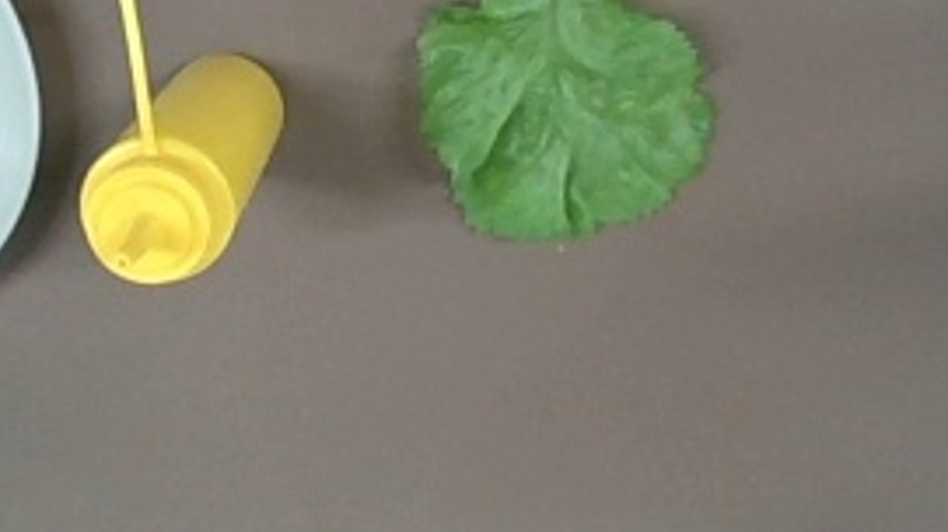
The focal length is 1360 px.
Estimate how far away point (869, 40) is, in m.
0.550
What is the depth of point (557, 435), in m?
0.593
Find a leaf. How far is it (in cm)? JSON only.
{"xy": [568, 113], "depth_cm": 53.7}
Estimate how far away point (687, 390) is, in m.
0.588
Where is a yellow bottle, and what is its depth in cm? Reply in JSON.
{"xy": [169, 187], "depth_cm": 40.5}
